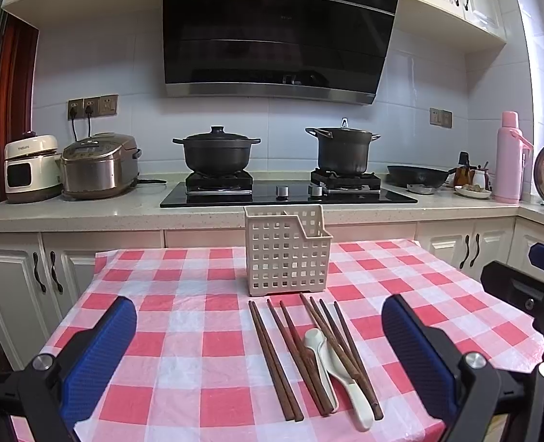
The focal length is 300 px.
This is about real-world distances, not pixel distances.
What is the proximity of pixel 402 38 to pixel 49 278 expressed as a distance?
1.852 meters

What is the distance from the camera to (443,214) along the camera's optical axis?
845mm

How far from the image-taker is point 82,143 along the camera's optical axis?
2.731ft

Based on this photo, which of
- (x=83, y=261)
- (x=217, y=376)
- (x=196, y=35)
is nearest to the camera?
(x=217, y=376)

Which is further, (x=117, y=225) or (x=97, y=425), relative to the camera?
(x=117, y=225)

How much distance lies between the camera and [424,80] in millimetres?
1336

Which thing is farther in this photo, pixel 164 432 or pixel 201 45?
pixel 201 45

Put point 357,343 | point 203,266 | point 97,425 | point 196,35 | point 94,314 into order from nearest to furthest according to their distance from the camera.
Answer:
point 97,425
point 357,343
point 94,314
point 203,266
point 196,35

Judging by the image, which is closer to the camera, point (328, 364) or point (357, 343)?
point (328, 364)

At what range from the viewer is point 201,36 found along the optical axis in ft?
3.026

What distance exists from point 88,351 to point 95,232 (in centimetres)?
73.1

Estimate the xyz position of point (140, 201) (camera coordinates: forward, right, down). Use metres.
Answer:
(0.830, -0.392, -0.057)

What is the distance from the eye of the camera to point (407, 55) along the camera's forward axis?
1.285 meters

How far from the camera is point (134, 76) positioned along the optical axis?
3.590 ft

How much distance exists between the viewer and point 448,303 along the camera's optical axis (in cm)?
46.8

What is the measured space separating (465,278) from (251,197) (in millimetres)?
630

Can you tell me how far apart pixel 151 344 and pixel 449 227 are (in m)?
0.943

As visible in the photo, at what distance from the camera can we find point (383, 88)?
4.302ft

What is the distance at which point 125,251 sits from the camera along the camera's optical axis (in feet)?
2.287

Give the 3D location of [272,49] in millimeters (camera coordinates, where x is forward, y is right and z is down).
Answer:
(1008, 8, -652)

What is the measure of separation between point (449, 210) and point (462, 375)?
941 mm

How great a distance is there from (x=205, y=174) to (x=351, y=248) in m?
0.508

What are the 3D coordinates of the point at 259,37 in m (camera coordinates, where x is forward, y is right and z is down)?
(0.967, -0.040, -0.684)
